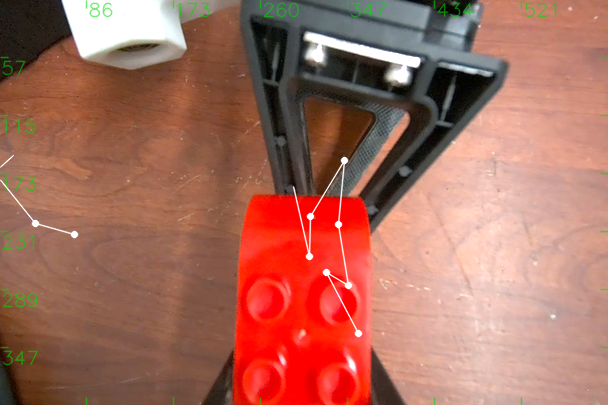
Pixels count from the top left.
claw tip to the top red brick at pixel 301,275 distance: 1.5 inches.
